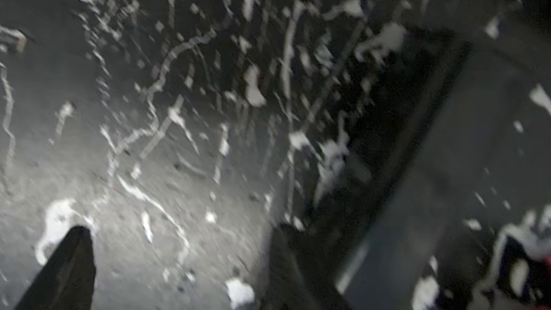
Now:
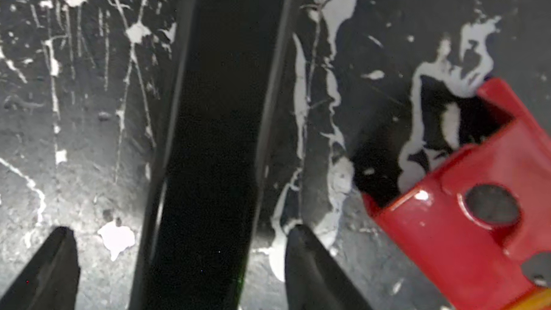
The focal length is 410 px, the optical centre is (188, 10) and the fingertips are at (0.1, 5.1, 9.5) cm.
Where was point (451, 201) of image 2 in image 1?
out of view
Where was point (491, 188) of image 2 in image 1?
out of view
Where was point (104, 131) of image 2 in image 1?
[251, 208]
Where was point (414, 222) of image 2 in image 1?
out of view
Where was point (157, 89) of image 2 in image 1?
[303, 189]
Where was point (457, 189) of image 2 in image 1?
out of view
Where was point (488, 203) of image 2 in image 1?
out of view
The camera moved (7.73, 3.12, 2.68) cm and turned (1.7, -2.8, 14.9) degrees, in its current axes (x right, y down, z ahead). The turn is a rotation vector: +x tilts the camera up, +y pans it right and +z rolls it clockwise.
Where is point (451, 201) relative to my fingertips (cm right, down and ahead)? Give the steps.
Same point in image 1: out of view, so can't triangulate
Estimated depth ≈ 10.0 cm
Right of the camera ≈ 6.5 cm
Down from the camera ≈ 4.4 cm
From the fingertips = (right, down, depth) − fingertips = (6.5, 4.4, 10.0) − (0.1, 5.1, 9.5) = (6.4, -0.7, 0.5) cm
Between the fingers? no
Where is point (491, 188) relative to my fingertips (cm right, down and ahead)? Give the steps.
Same point in image 1: out of view, so can't triangulate
Estimated depth ≈ 10.0 cm
Right of the camera ≈ 7.4 cm
Down from the camera ≈ 4.1 cm
From the fingertips = (right, down, depth) − fingertips = (7.4, 4.1, 10.0) − (0.1, 5.1, 9.5) = (7.3, -1.0, 0.5) cm
Between the fingers? no
